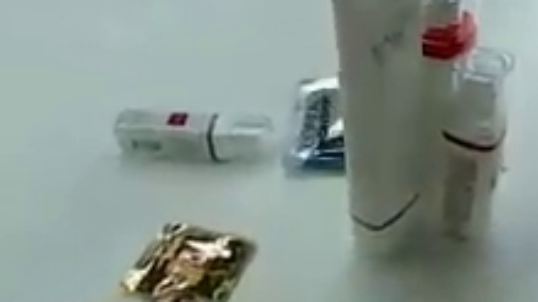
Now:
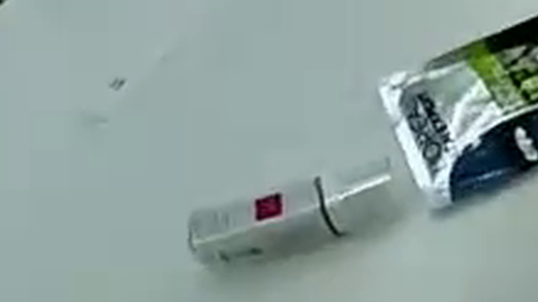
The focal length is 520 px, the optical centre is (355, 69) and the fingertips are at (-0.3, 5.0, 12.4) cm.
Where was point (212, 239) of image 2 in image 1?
[132, 127]
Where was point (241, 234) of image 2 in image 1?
[153, 130]
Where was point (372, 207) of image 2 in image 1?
[243, 148]
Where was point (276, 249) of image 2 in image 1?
[172, 151]
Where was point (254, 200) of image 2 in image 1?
[170, 113]
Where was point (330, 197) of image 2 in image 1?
[218, 129]
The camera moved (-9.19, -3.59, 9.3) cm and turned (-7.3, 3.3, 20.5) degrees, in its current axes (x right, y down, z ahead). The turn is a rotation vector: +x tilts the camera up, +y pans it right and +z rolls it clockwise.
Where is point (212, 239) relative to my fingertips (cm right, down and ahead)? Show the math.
In image 1: (132, 127)
Lens distortion: large, but it has little effect on this depth
With the camera's turn undone = (132, 127) rotated by (7.3, -3.3, -20.5) degrees = (123, 143)
Disparity in y = 143 − 239 = -96 px
Pixels from centre = 143 − 69 = 74 px
Depth = (focal length × move down − pixels from centre × move ahead) ÷ disparity = (520 × (-3.59) − 74 × 9.3) ÷ (-96) = (-1866.8 − 688.2) ÷ (-96) = -2555 ÷ (-96) = 26.6 cm
Right of the camera ≈ -7.9 cm
Down from the camera ≈ 9.3 cm
Offset = (right, down, depth) − fingertips = (-7.9, 9.3, 26.6) − (-0.3, 5.0, 12.4) = (-7.6, 4.3, 14.2) cm
Between the fingers? no
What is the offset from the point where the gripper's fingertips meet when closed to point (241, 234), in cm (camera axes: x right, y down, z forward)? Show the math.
In image 1: (153, 130)
Lens distortion: too large to triangulate
Depth ≈ 26.7 cm
Right of the camera ≈ -6.2 cm
Down from the camera ≈ 9.0 cm
Offset = (right, down, depth) − fingertips = (-6.2, 9.0, 26.7) − (-0.3, 5.0, 12.4) = (-5.9, 4.0, 14.3) cm
Between the fingers? no
